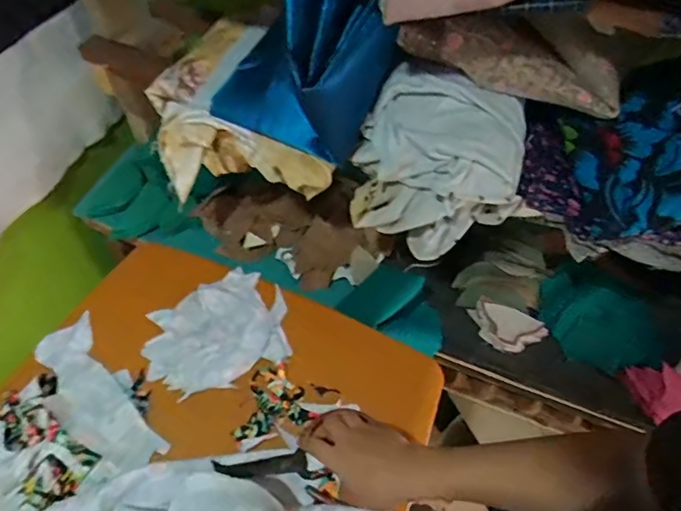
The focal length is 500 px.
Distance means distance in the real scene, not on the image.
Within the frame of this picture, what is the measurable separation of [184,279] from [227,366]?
15.5 centimetres

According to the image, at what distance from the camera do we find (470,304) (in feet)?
2.615

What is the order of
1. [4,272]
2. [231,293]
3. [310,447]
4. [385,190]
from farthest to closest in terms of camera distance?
[4,272] > [231,293] > [385,190] > [310,447]

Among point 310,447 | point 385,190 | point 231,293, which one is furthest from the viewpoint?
point 231,293

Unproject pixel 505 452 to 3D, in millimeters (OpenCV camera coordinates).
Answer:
(144, 171, 435)

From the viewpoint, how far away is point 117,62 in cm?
77.8

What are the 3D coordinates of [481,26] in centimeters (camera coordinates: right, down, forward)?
(14.7, -23.8, 52.2)

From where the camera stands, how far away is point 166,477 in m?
0.534

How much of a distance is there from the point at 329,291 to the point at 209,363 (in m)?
0.249

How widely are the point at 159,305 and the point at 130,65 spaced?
38.8 cm

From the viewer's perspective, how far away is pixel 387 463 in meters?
0.480

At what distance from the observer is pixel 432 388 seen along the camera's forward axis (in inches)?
24.11

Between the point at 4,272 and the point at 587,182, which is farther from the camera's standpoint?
the point at 4,272

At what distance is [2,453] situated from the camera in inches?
21.49

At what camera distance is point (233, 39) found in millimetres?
649

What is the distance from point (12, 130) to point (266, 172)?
47.4cm

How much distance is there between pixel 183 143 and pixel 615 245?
53.3cm

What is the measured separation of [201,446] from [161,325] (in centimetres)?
16.8

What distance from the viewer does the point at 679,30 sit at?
1.435 feet

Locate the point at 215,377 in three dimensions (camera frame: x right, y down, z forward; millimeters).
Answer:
(-152, 149, 617)

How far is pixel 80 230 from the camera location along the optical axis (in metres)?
0.979

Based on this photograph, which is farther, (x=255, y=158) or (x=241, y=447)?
(x=255, y=158)

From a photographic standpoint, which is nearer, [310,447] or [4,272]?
[310,447]
